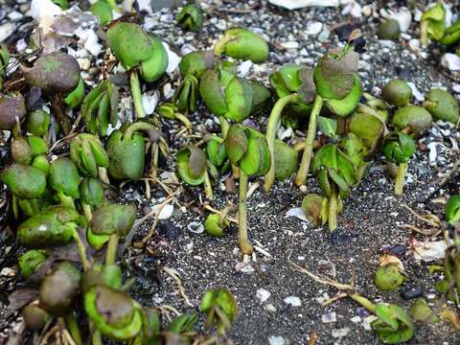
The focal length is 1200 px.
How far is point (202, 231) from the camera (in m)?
0.551
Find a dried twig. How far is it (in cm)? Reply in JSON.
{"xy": [178, 284], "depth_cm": 52.6}
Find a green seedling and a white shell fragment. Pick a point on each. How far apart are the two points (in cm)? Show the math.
Green seedling: pixel (333, 94), depth ≈ 54.7 cm
White shell fragment: pixel (429, 250), depth ≈ 54.6 cm
Difference in the image plane ≈ 8.4 cm
Depth difference = 54.7 - 54.6 = 0.1 cm
Straight-line distance = √(difference in the image plane² + depth difference²) = √(8.4² + 0.1²) = 8.4 cm
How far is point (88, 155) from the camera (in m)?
0.532
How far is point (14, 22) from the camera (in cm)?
64.3
